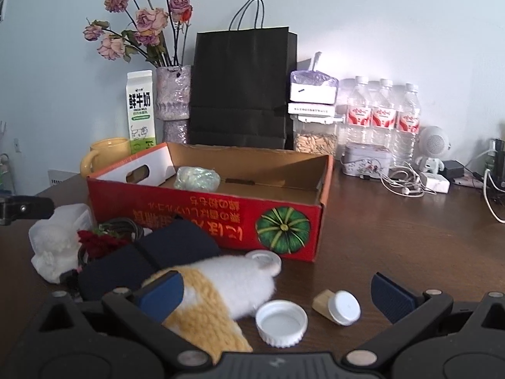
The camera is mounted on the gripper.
Q1. From this vantage point, how far off is the dark blue pouch? Use mm. Just the number.
A1. 242

Q2. How wide should I open the fingers to get around the small capped bottle? Use mm. Just the number.
A2. 31

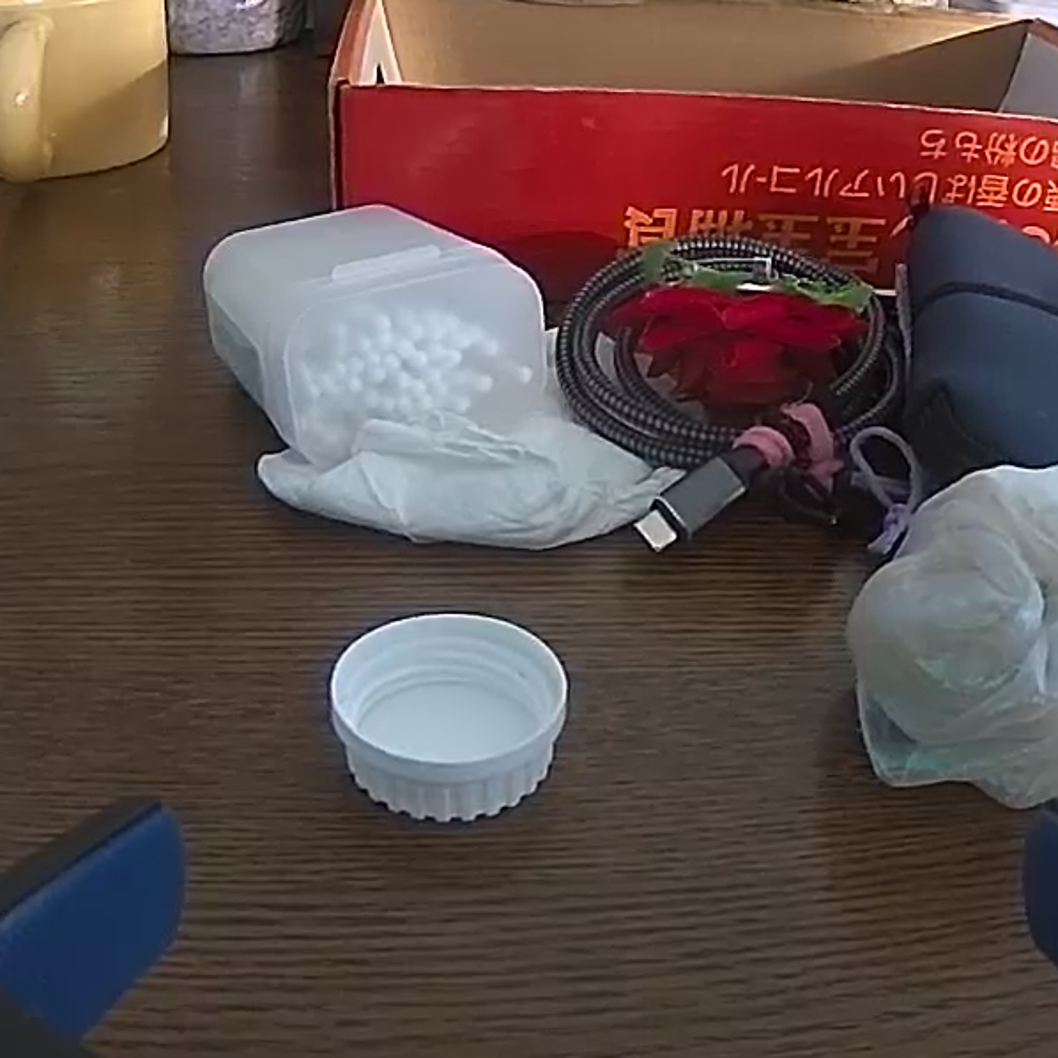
Q3. From this vantage point, how far off is the plastic bag ball? Use mm. Just the number.
A3. 211

Q4. How wide should I open the fingers to get around the white cap? Use mm. Just the number.
A4. 41

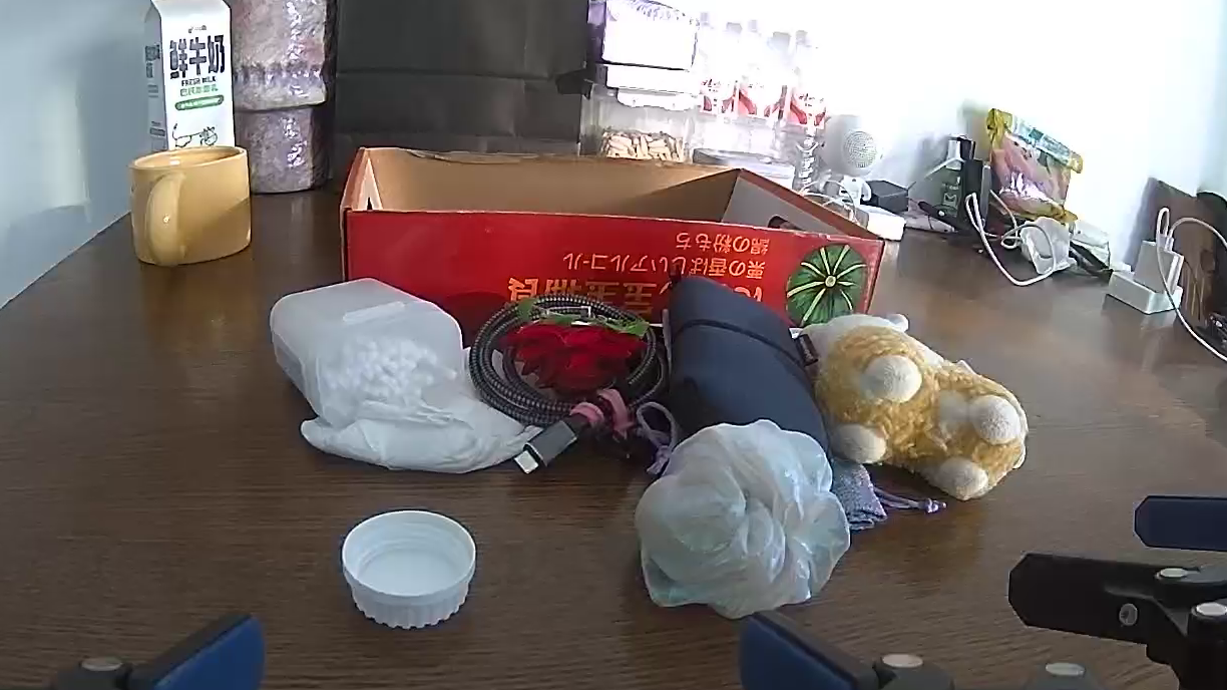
Q5. From this vantage point, how far off is the brown table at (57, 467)? Use mm. Just the number.
A5. 283

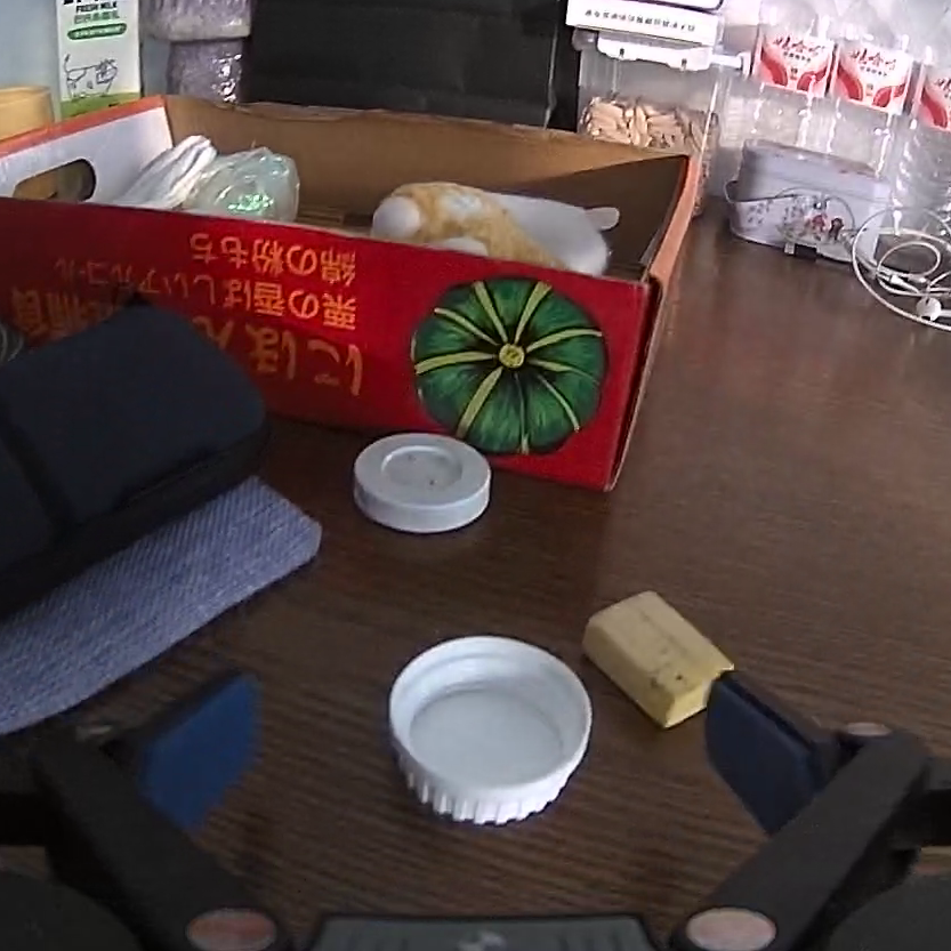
Q6. From this vantage point, how far off is the white bottle cap? Use mm. Just the number.
A6. 173

